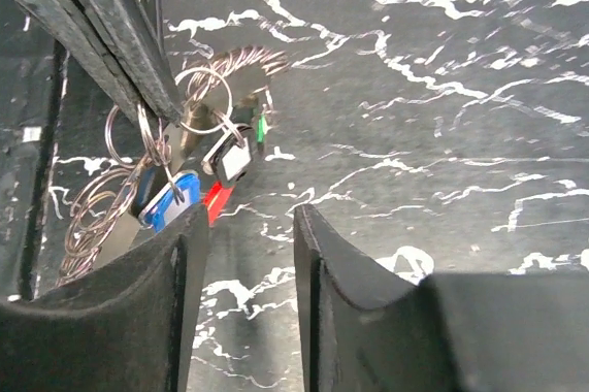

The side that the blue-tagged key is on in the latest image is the left.
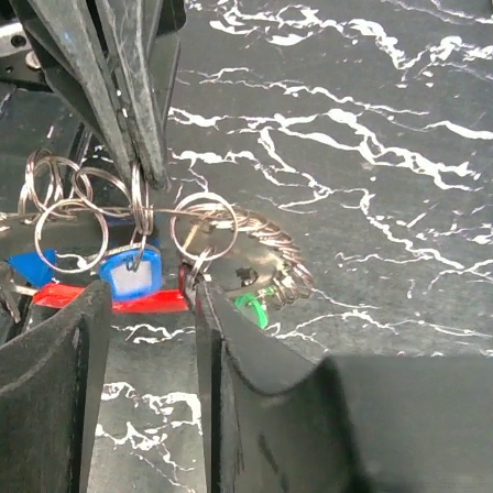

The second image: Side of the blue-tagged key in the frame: left.
